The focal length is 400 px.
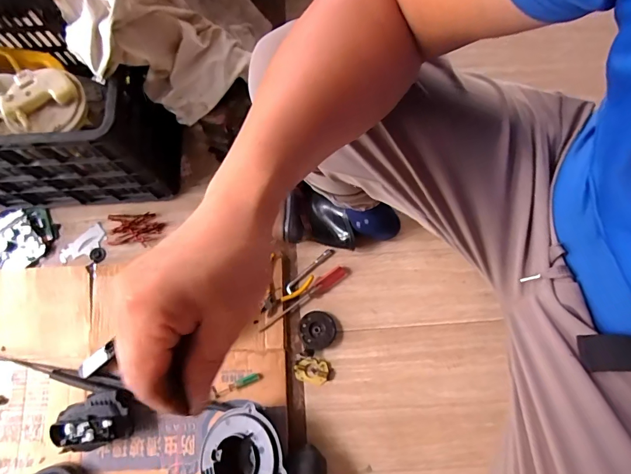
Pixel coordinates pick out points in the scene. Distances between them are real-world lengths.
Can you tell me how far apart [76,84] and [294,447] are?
27.09 inches

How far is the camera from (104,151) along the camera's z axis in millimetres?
612

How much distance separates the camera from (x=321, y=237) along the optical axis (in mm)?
751

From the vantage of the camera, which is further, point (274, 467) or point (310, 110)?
point (274, 467)

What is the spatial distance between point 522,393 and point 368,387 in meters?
0.382

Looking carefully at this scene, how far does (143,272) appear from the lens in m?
0.202

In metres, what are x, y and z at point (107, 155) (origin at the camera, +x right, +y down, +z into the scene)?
(-0.330, -0.128, 0.627)

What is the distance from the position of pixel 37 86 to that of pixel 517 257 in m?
0.695

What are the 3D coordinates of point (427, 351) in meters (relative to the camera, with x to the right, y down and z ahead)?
(0.211, 0.216, 0.748)

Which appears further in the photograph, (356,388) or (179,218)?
(179,218)

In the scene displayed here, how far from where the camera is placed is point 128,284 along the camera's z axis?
200mm

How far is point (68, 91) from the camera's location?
1.964 feet

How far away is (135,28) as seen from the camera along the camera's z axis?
0.594 metres

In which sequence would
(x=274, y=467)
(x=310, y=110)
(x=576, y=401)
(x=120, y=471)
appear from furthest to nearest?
(x=120, y=471) > (x=274, y=467) > (x=576, y=401) > (x=310, y=110)

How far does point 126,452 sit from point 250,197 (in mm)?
711

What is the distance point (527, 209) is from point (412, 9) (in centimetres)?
24.4

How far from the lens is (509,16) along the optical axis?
0.834 ft

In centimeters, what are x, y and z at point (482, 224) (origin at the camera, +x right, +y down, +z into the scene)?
(18.1, -1.4, 43.0)

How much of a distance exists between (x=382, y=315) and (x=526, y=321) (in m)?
0.377

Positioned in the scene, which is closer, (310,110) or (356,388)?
(310,110)

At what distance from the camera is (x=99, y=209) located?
2.715ft

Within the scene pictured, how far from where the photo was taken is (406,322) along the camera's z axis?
0.762 meters

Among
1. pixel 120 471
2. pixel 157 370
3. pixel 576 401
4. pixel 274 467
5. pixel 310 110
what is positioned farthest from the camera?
pixel 120 471
